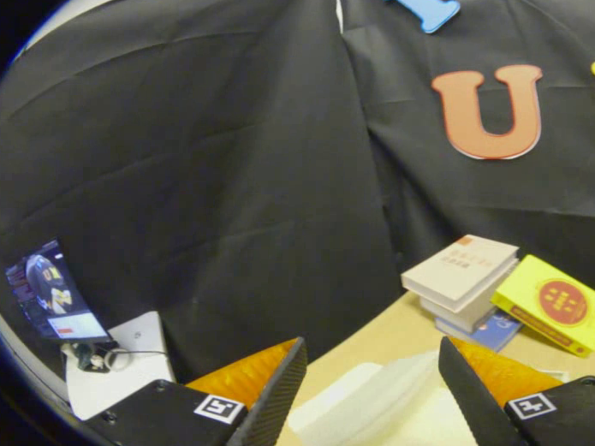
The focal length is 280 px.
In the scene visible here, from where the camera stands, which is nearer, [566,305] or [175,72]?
[566,305]

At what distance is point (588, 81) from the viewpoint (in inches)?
10.46

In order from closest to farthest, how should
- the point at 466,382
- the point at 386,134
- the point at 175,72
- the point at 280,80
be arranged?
1. the point at 466,382
2. the point at 175,72
3. the point at 280,80
4. the point at 386,134

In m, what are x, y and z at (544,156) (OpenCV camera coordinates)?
(0.590, -0.197, 0.457)

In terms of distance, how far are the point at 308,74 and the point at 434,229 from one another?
2.328 ft

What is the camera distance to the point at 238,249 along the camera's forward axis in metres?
0.780

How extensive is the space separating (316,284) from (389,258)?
295mm

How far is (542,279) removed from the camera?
0.378 meters

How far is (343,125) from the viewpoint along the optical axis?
811 mm

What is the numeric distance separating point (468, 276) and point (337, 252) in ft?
1.496

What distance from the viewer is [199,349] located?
0.785 meters

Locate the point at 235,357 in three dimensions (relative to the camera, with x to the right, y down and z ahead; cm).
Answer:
(-24.7, 51.4, 82.6)

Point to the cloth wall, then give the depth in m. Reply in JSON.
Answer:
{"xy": [208, 146], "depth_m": 0.700}

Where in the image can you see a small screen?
[52,294]

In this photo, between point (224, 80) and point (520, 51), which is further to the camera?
point (224, 80)

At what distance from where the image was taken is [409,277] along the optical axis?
0.569 meters

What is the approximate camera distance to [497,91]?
1.633 ft

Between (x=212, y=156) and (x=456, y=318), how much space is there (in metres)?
0.734

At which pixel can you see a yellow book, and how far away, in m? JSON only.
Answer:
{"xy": [552, 316], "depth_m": 0.306}

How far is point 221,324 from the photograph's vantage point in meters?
0.797
